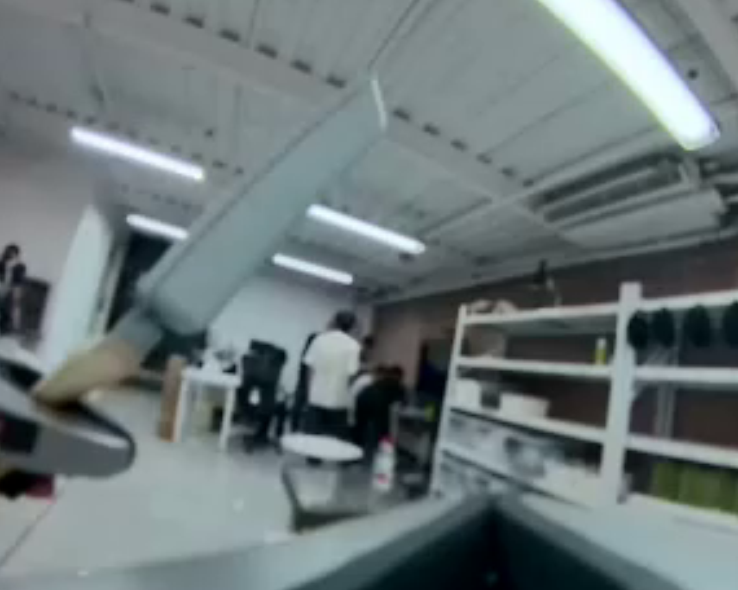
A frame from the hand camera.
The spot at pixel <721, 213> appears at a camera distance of 72.5 in.
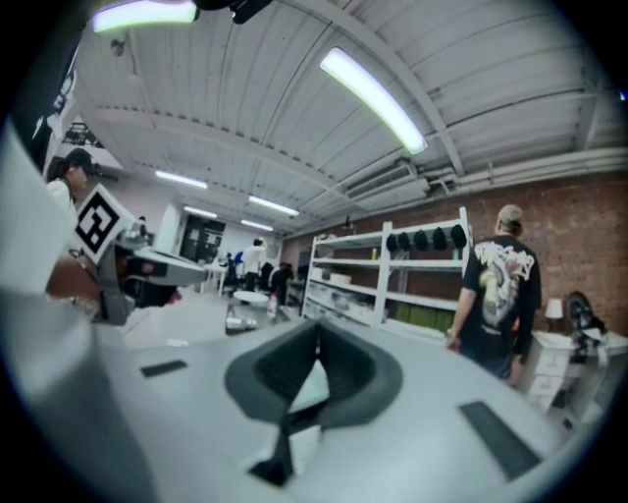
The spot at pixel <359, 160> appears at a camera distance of 80.1 in.
